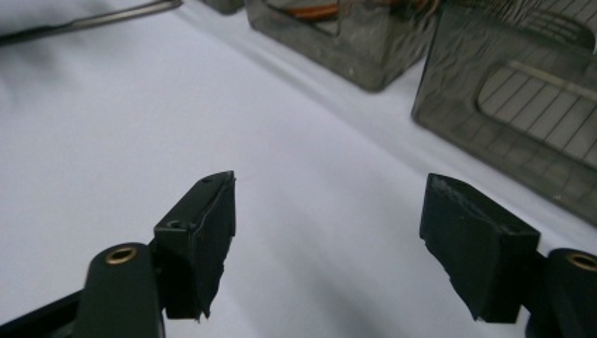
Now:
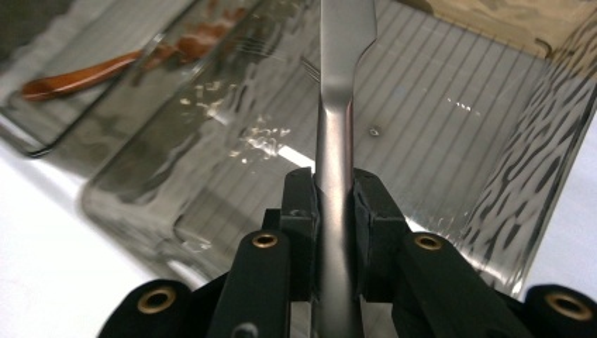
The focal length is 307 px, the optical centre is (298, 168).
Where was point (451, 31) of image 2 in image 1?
out of view
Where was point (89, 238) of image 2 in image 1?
[322, 113]
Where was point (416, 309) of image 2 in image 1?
on the gripper
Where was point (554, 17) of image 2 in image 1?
out of view
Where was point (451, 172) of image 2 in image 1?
out of view
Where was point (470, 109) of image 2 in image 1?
out of view
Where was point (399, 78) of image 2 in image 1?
out of view
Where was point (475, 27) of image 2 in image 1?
out of view
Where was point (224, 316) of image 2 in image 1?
on the gripper
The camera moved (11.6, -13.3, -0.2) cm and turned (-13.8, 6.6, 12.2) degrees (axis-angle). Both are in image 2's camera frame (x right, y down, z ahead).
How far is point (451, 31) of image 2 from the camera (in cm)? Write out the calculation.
Same point in image 1: out of view, so can't triangulate
Estimated depth ≈ 23.0 cm
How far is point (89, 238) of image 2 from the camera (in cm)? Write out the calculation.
Same point in image 1: (322, 113)
Lens distortion: small
Corrected for the turn = (322, 113) rotated by (13.8, -6.6, -12.2) degrees = (266, 32)
Shift in y = 32 − 238 = -206 px
Pixels from centre = 32 − 168 = -136 px
Depth = (focal length × move down − pixels from centre × move ahead) / shift = (307 × (-13.3) − (-136) × (-0.2)) / (-206) = (-4083.1 − 27.2) / (-206) = -4110.3 / (-206) = 20.0 cm
